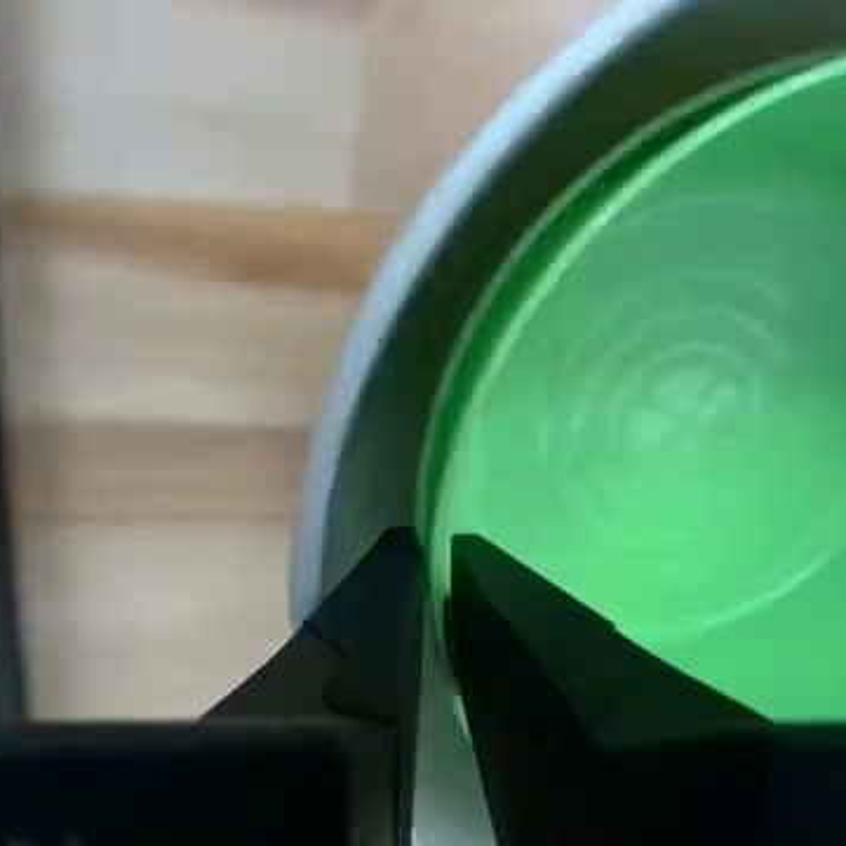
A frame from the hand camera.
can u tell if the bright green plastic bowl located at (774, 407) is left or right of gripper Right.
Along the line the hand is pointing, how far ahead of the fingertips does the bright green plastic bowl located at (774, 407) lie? 5.1 centimeters.
